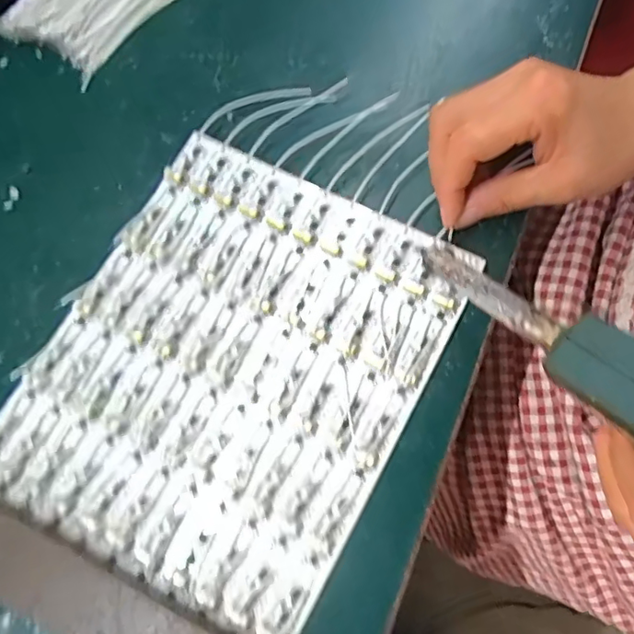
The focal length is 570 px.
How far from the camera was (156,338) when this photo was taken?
32.9cm

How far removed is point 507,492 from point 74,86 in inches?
15.72

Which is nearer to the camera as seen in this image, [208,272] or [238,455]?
[238,455]

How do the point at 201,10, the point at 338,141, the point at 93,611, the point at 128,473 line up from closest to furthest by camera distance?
the point at 93,611 → the point at 128,473 → the point at 338,141 → the point at 201,10

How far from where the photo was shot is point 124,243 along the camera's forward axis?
1.156ft

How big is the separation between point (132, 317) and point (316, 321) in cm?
10.4

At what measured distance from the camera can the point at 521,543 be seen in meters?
0.38

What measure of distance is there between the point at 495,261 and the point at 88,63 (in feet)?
1.00

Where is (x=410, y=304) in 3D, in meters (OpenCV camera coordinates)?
(0.052, -0.007, 0.309)

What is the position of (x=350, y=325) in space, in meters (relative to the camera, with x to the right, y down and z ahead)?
(0.019, 0.005, 0.311)

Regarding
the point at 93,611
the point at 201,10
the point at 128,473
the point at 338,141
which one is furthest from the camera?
the point at 201,10

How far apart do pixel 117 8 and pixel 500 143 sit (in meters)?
0.29

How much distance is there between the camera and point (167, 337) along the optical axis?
12.91 inches

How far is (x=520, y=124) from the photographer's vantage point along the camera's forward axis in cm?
26.6

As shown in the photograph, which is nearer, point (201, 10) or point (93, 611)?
point (93, 611)

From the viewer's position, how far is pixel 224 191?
35.4 centimetres

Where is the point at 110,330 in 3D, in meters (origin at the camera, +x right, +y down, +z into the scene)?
(-0.113, 0.008, 0.336)

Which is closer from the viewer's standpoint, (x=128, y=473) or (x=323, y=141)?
(x=128, y=473)

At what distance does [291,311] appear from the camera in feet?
1.05

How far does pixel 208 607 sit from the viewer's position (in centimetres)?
27.5

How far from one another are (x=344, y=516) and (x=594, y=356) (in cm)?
15.3

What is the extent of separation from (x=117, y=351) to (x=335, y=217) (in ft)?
0.47

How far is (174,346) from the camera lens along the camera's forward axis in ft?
1.07
